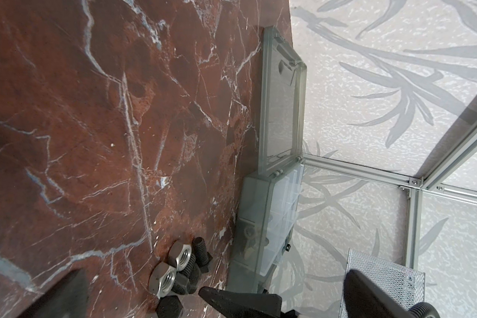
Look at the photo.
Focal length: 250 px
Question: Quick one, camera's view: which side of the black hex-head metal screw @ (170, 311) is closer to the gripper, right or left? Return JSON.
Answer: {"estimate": "right"}

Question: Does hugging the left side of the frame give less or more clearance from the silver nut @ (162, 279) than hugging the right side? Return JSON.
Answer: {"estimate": "less"}

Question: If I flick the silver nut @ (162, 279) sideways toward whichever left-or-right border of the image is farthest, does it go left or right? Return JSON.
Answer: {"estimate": "right"}

